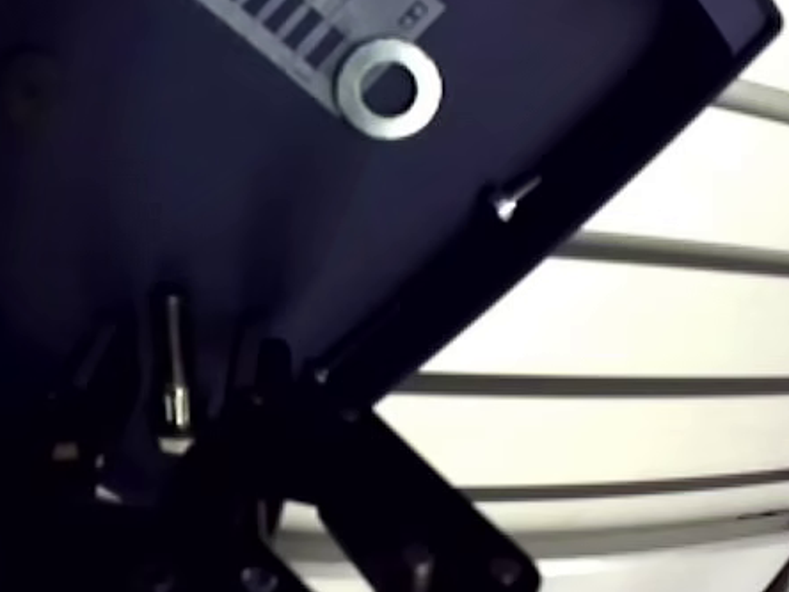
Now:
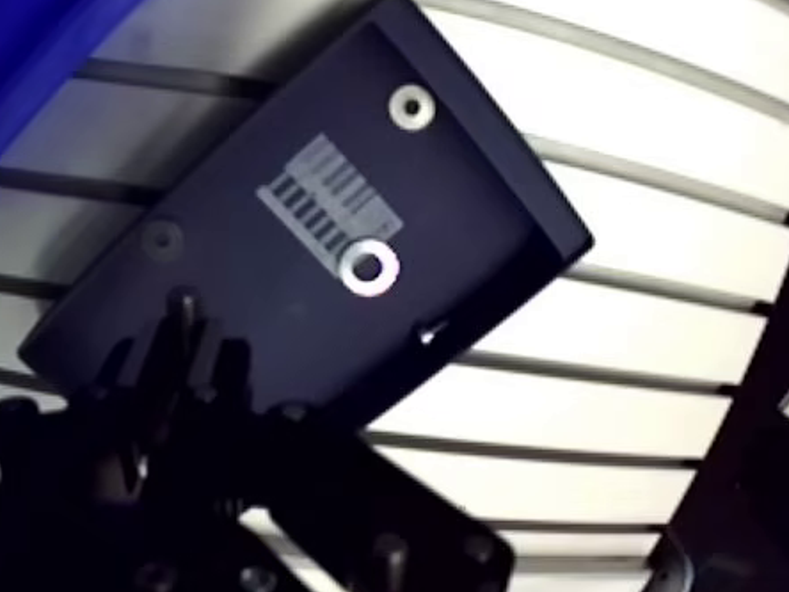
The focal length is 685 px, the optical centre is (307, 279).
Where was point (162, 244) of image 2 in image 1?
[26, 95]
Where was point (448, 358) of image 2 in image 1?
[545, 248]
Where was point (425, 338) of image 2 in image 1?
[503, 210]
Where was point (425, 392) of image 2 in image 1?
[504, 304]
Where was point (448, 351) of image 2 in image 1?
[544, 235]
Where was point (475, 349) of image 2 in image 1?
[583, 229]
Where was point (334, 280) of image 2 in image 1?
[333, 117]
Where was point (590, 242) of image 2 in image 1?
[774, 24]
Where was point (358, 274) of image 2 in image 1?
[372, 104]
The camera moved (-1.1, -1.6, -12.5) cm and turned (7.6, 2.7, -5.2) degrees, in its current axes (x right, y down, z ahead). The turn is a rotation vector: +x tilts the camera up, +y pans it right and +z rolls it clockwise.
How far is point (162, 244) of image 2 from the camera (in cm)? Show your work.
Match in image 1: (26, 95)
Lens distortion: too large to triangulate
Depth ≈ 27.5 cm
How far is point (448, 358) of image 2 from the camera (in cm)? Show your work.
Match in image 1: (545, 248)
Lens distortion: too large to triangulate
Depth ≈ 27.2 cm
